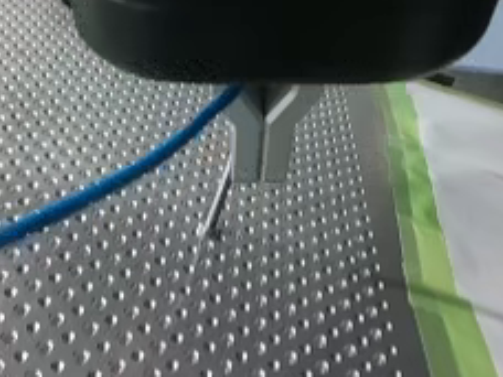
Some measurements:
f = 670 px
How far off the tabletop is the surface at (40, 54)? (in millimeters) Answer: 0
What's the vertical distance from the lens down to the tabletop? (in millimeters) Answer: 299
